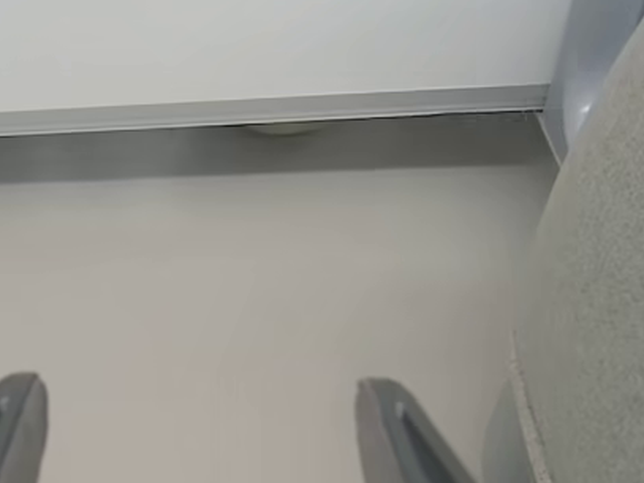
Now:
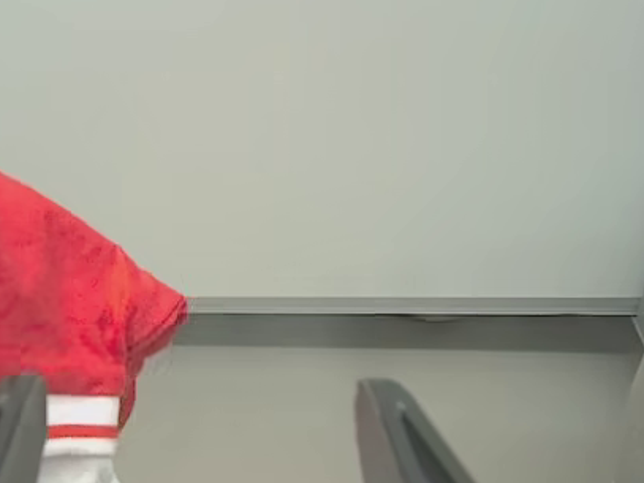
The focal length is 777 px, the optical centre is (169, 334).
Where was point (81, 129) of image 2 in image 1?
out of view
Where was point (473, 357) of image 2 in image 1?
[338, 179]
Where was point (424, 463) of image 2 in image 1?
on the gripper
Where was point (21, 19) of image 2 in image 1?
out of view
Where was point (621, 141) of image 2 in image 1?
out of view
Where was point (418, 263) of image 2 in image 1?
[256, 51]
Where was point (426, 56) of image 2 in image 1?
out of view
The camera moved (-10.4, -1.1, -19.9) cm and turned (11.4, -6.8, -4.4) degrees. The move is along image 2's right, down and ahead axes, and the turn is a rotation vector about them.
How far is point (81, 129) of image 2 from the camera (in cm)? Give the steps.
Match in image 1: out of view, so can't triangulate
Depth ≈ 72.4 cm
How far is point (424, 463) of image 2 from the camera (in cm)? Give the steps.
Match in image 1: it moves with the camera, so can't triangulate
Depth ≈ 9.2 cm
